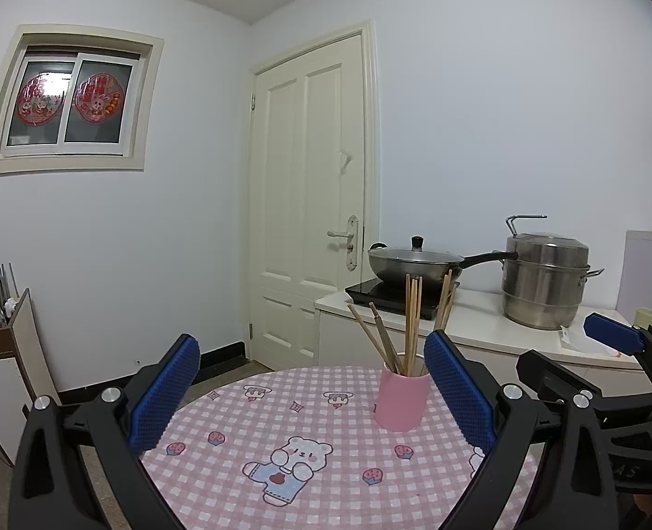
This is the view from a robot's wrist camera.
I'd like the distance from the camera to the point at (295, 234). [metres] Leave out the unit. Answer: 1.538
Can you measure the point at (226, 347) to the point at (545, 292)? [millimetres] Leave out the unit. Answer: 1864
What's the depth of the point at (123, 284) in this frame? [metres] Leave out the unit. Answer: 1.249
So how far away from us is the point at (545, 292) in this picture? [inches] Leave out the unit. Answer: 22.1
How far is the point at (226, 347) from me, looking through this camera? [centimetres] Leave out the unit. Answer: 184.6
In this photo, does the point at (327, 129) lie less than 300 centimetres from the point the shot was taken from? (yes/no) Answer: Yes
